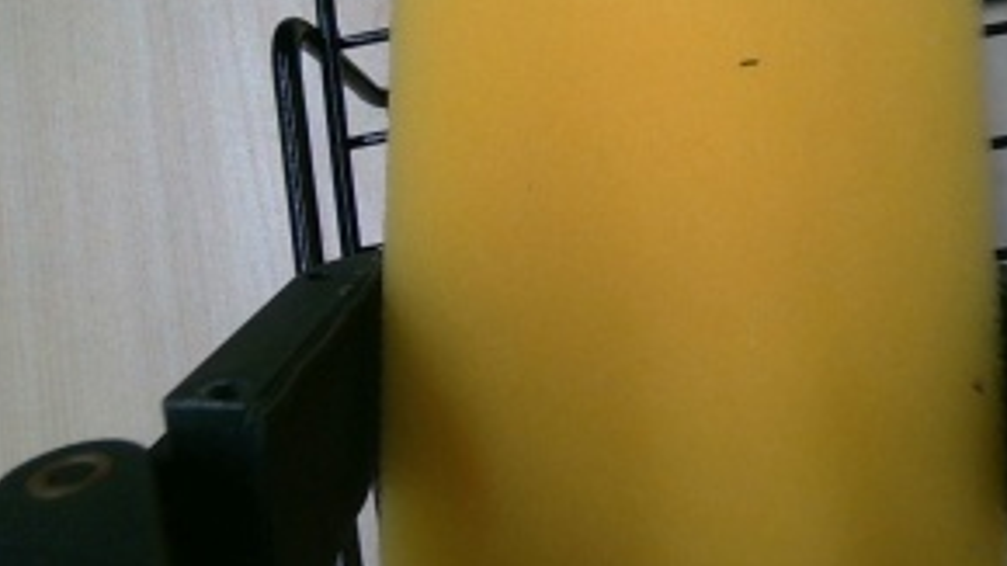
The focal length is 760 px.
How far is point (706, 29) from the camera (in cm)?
7.6
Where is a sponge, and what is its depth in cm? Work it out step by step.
Pixel: (692, 255)
Opposite edges: (387, 248), (991, 248)
Apparent size = 991 - 387 = 604 px
True size ≈ 6.1 cm
Distance from the camera = focal length * true size / apparent size = 760 * 6.1 / 604 = 7.7 cm
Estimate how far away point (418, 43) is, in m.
0.079
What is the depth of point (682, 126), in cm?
7.5
